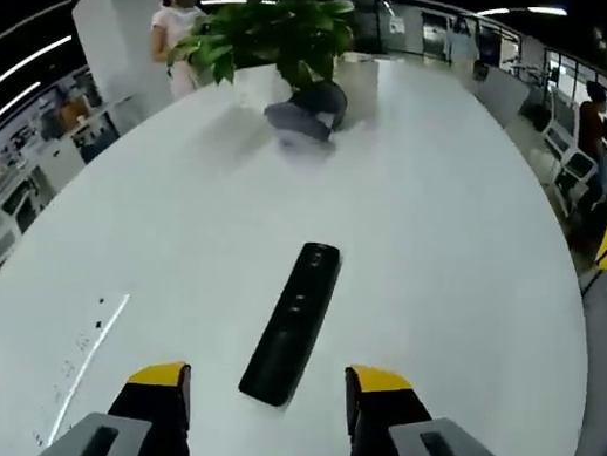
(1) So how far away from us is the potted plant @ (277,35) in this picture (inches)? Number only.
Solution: 12.5
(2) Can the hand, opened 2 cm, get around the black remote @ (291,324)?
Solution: no
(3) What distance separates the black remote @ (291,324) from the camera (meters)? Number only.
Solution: 0.198
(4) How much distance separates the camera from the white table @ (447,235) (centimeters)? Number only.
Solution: 23.4
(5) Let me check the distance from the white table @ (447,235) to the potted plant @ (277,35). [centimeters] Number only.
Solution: 40.5
